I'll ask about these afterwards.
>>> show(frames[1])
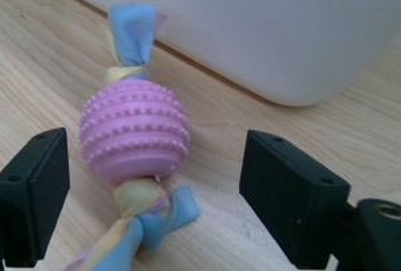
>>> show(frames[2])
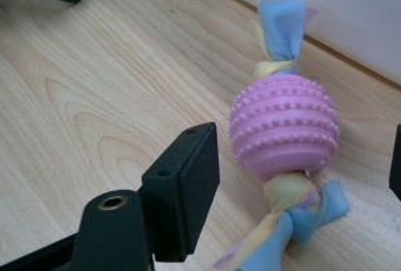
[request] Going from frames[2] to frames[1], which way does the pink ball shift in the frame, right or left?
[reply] left
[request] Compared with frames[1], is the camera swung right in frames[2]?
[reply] no
